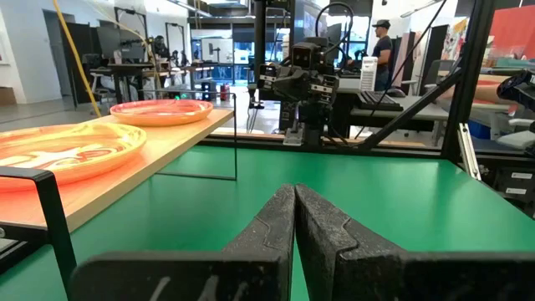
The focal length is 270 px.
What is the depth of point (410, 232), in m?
0.418
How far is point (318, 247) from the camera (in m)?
0.074
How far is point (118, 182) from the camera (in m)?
0.225
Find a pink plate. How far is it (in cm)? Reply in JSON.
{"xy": [160, 117], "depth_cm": 38.9}
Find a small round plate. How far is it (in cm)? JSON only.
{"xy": [82, 150], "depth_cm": 28.8}
